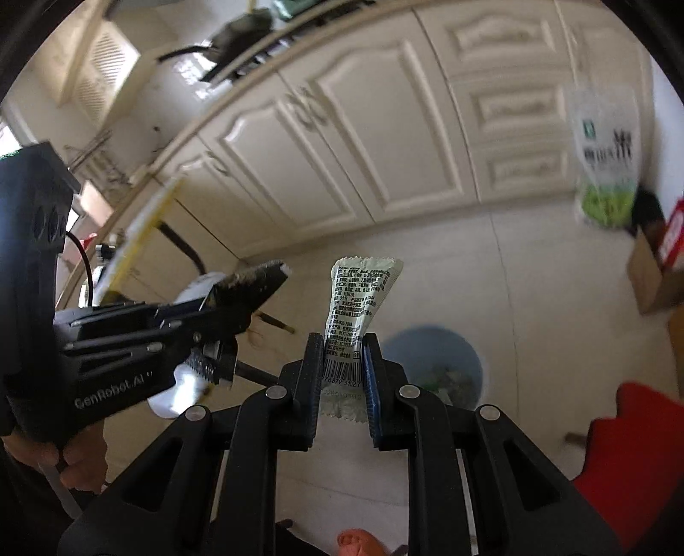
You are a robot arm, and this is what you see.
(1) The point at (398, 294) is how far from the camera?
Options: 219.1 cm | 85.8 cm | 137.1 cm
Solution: 85.8 cm
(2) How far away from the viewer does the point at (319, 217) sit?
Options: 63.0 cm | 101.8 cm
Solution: 101.8 cm
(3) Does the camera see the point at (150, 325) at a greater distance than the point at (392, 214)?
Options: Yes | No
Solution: No
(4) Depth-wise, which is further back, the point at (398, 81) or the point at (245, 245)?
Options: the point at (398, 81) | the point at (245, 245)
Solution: the point at (245, 245)
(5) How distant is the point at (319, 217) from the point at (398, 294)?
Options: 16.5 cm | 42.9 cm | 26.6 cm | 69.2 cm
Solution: 42.9 cm
